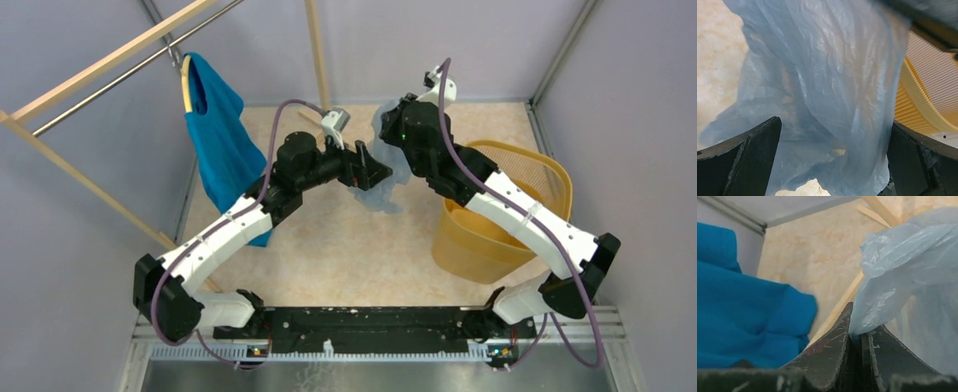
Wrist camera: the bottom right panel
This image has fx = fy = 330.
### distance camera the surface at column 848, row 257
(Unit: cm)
Its depth is about 67.8 cm.

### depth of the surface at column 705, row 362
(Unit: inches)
Looks like 19.1 in.

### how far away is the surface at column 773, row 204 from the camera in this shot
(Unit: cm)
Looks like 83.6 cm.

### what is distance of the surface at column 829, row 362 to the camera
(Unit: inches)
It's roughly 3.3 in from the lens.

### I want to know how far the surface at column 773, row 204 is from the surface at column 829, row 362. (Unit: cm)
Approximately 80.3 cm.

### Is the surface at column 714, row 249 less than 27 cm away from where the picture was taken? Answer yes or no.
No.

